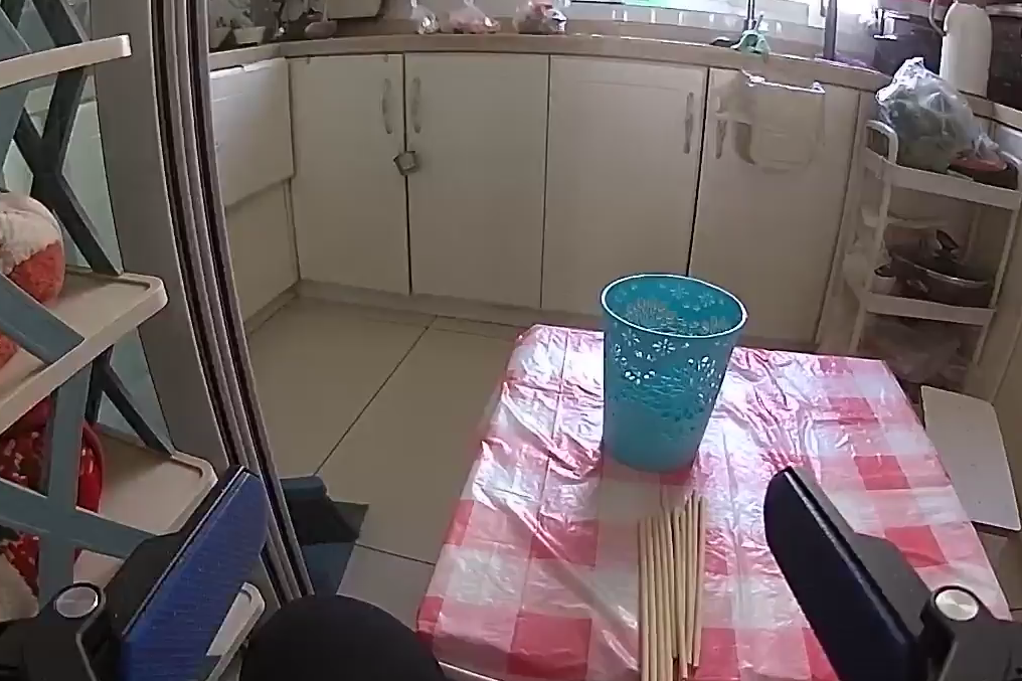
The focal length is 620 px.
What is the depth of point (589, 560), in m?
0.465
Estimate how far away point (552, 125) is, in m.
1.433
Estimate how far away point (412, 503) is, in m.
1.094
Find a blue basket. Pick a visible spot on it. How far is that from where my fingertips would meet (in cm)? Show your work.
Where the fingertips would meet: at (510, 458), depth: about 13.1 cm
Blue basket: at (664, 404), depth: about 53.2 cm
Forward = object depth - fingertip depth = 53.2 - 13.1 = 40.1 cm
Right of the fingertips: about 13.5 cm
Down from the fingertips: about 6.1 cm
Total distance = sqrt(forward^2 + right^2 + down^2) = sqrt(40.1^2 + 13.5^2 + 6.1^2) = 42.7 cm
